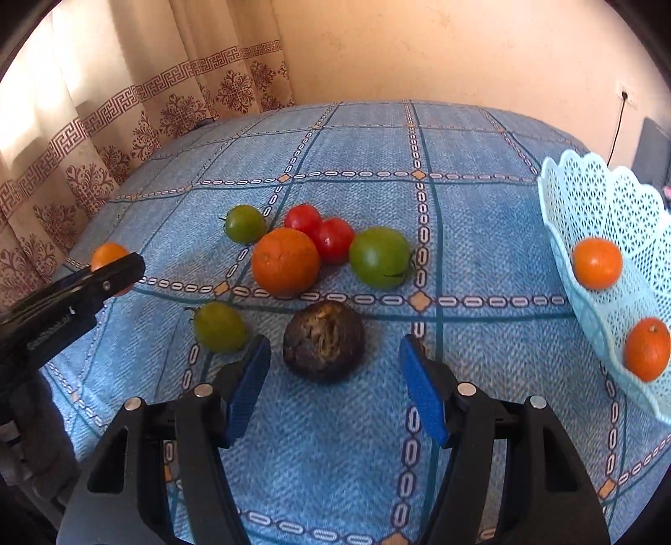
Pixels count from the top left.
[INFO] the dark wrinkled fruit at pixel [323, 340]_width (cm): 3.8
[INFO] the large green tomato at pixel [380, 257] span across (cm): 3.2
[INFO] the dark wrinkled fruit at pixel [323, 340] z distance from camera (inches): 4.3
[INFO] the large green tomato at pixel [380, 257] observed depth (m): 0.128
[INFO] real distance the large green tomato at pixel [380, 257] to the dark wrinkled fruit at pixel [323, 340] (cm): 5.0
